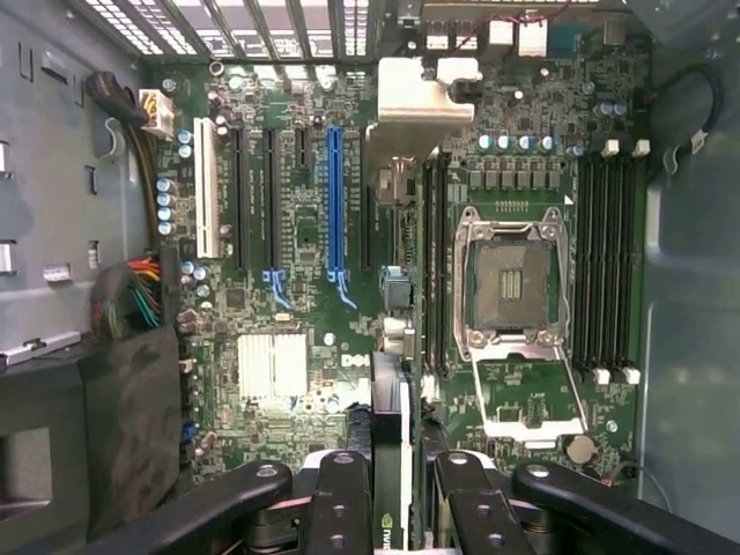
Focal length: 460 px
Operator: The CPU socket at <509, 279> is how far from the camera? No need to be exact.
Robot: 301 mm
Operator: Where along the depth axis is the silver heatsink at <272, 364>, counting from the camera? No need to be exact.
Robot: 296 mm
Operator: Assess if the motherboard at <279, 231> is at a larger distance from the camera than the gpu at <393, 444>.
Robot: yes
